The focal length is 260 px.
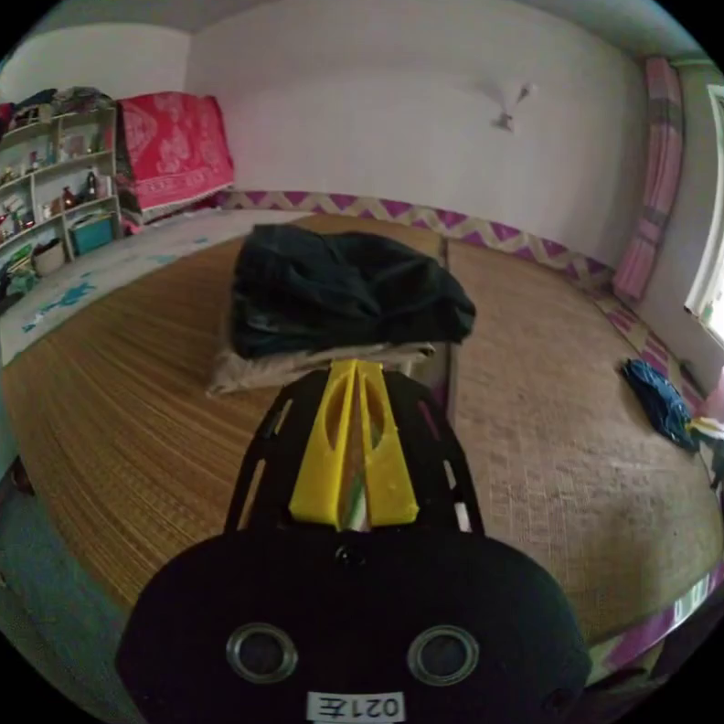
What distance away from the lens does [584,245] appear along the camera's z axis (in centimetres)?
161.5

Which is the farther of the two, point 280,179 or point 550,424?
point 280,179

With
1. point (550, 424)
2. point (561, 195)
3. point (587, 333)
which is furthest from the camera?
point (561, 195)

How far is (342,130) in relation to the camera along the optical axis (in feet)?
5.026

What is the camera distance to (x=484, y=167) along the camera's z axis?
1.518m

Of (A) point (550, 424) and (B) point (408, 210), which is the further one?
(B) point (408, 210)

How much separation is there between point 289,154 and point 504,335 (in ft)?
7.120

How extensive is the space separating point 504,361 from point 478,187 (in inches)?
68.00

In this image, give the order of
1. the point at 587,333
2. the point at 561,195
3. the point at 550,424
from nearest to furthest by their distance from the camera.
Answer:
1. the point at 550,424
2. the point at 587,333
3. the point at 561,195

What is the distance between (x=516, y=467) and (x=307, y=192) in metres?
2.330

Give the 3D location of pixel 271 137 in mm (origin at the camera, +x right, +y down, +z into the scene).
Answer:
(-768, -1895, 1617)

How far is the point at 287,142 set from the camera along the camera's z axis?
1.634 metres

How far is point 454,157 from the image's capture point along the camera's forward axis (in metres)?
1.525

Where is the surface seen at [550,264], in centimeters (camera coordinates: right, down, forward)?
(166.2, -85.6, 182.2)

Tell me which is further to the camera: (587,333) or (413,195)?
(413,195)

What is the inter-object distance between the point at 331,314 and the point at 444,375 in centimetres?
31.5

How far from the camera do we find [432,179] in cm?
166.7

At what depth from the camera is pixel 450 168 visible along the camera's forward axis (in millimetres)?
1586

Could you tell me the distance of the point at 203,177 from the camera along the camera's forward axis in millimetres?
1563

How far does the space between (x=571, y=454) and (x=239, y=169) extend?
2.871 m

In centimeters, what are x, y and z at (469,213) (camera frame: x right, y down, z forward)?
(85.8, -118.8, 176.8)

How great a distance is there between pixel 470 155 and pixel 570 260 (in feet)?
4.103

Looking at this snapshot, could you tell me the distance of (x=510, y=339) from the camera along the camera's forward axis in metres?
0.774
